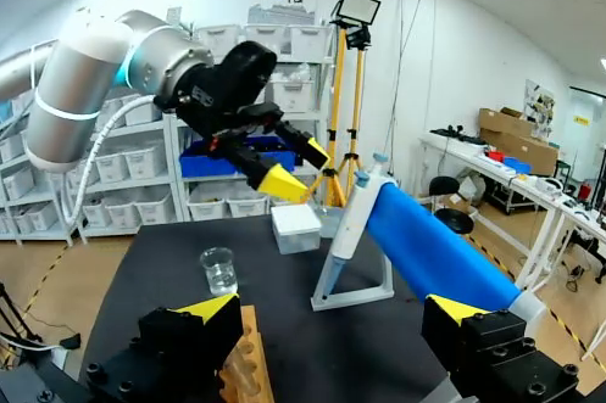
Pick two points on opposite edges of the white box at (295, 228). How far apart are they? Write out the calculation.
True size: about 11.3 cm
Opposite edges: (273, 232), (320, 224)
Size in pixels = sqrt((320 - 273)^2 + (232 - 224)^2) = 48 px
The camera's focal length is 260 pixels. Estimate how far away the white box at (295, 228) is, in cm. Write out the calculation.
Distance = focal length * true size / size in pixels = 260 * 11.3 / 48 = 61.2 cm
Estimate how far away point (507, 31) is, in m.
2.372
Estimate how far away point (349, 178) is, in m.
2.158
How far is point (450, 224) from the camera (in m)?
1.678
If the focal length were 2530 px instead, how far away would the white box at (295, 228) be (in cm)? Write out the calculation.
Distance = focal length * true size / size in pixels = 2530 * 11.3 / 48 = 595.6 cm
